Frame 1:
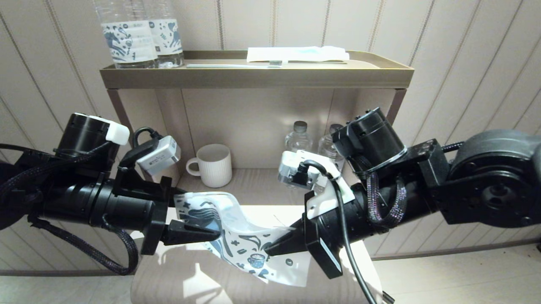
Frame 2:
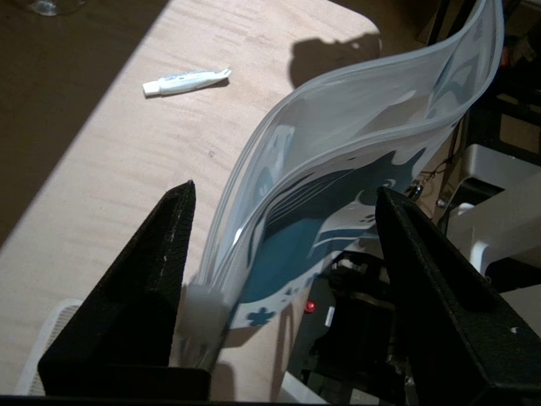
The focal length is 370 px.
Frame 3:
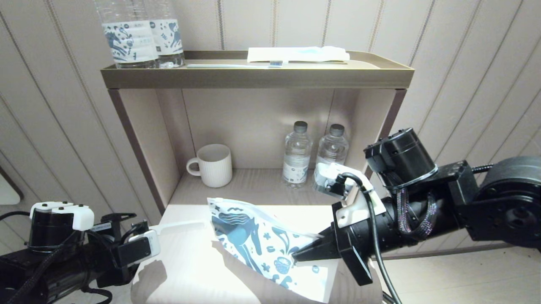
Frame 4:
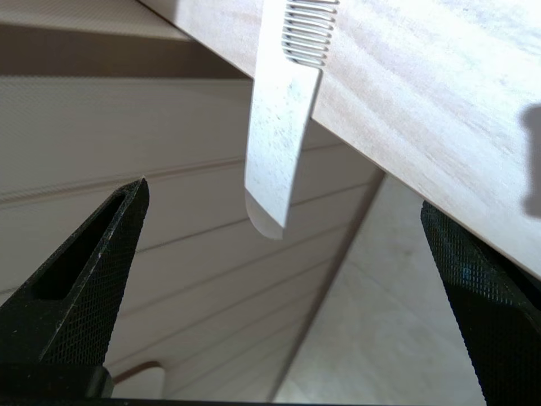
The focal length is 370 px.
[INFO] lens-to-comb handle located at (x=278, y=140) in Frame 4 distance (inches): 5.4
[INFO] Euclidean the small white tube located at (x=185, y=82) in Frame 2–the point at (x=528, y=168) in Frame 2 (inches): 16.8
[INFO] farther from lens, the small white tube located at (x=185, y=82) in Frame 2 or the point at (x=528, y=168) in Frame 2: point at (x=528, y=168) in Frame 2
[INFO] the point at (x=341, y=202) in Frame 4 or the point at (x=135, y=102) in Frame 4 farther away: point at (x=341, y=202) in Frame 4
